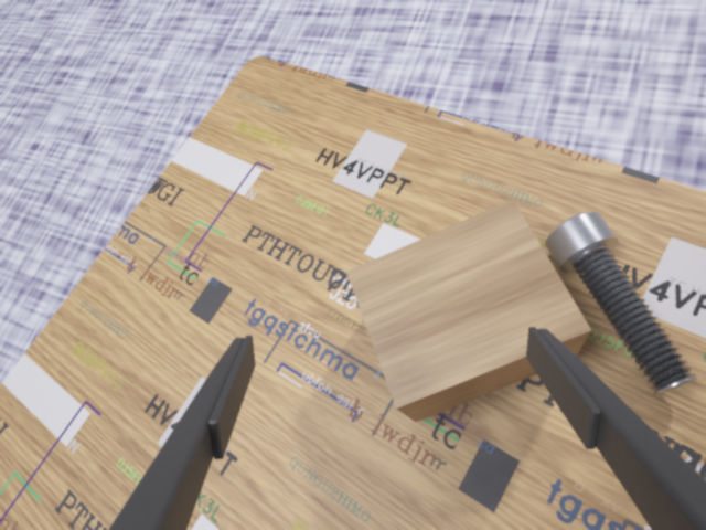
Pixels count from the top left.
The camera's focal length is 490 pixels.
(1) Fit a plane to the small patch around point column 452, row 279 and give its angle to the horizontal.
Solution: Around 0°
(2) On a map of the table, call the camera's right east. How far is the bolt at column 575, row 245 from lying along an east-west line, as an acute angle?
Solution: Around 70°
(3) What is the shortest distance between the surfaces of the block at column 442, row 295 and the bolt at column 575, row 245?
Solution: Around 0.013 m
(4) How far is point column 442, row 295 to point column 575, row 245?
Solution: Around 0.075 m
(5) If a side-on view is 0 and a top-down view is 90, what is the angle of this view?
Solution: Around 62°
